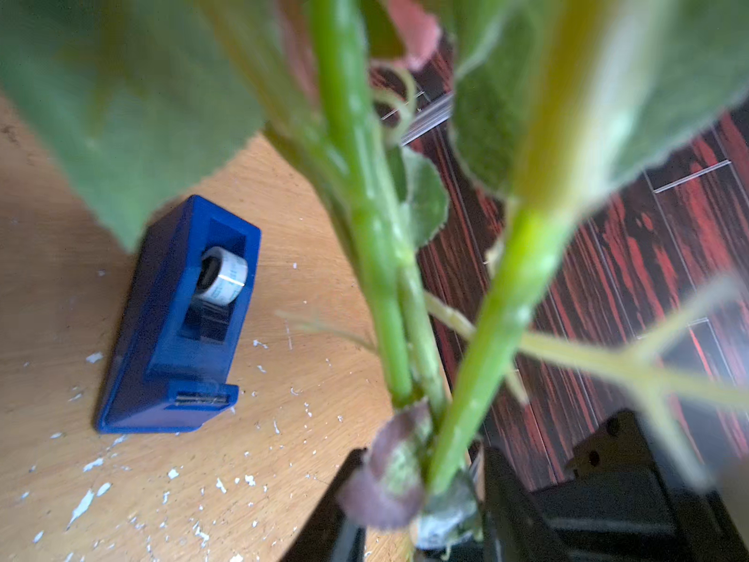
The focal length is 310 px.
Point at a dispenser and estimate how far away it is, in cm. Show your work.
Position in the image: (154, 340)
Endpoints: (124, 307), (238, 340)
Size in the image = sqrt((238 - 124)**2 + (340 - 307)**2) = 119 px
Actual size ~ 8.2 cm
Distance from the camera = focal length * actual size / size in the image = 310 * 8.2 / 119 = 21.4 cm
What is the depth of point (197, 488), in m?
0.237
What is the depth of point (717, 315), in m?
0.518
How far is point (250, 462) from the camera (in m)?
0.277
